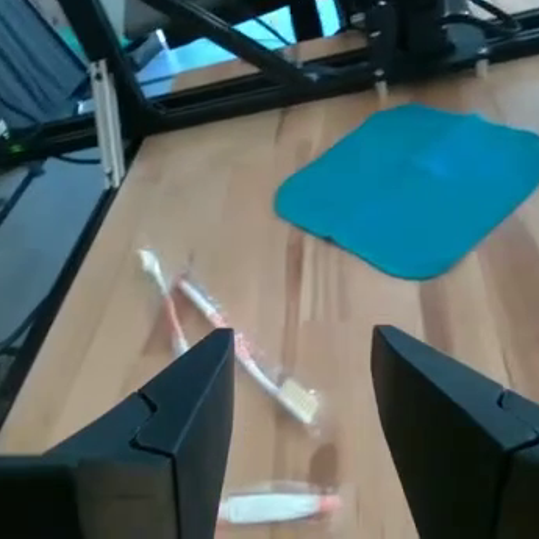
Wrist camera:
Input: how far till the fingertips are even with the flat teal lid
Output: roughly 335mm
Input: L/R offset to the flat teal lid from the tips?
Output: 122mm right
